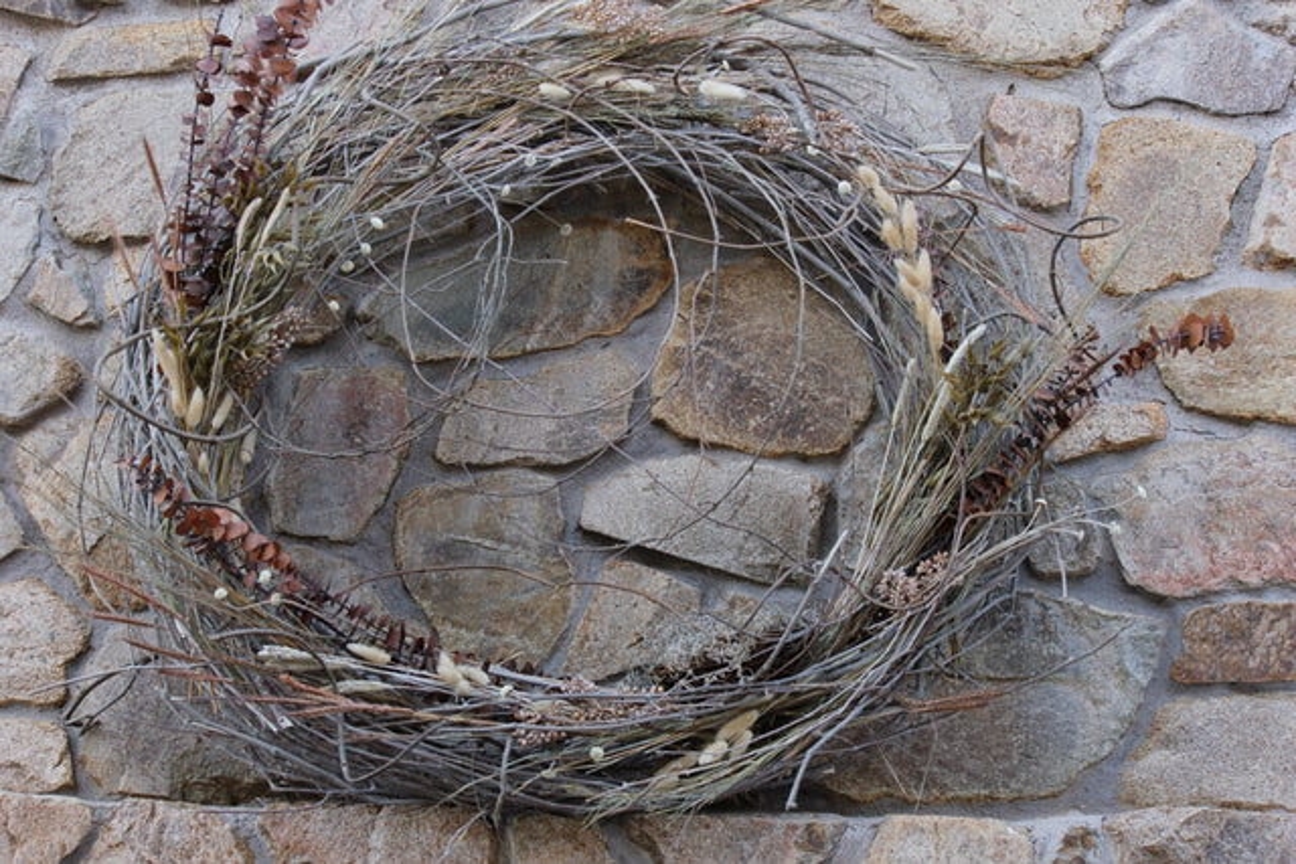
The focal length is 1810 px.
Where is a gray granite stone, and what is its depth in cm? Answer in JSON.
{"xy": [1025, 715], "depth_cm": 115.0}
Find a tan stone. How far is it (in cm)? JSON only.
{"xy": [762, 365], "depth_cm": 123.4}
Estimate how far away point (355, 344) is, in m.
1.248
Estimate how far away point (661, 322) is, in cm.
125.7
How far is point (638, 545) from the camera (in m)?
1.209
